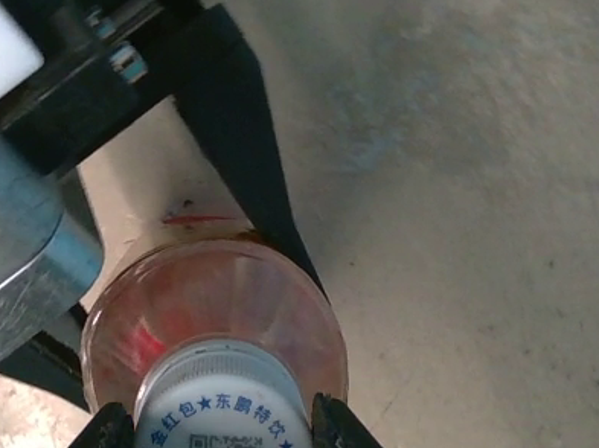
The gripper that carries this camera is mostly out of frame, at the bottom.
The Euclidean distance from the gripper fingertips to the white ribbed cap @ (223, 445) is 0.5 cm.
